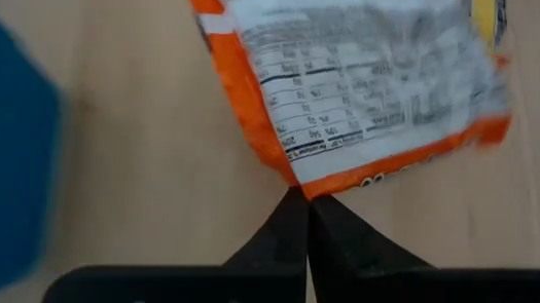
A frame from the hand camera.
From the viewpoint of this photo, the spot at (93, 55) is two hundred one millimetres away.
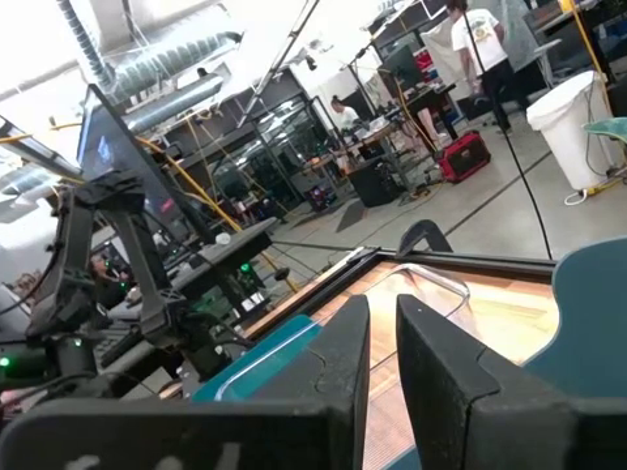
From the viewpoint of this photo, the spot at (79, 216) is six hundred sixty-six millimetres away.
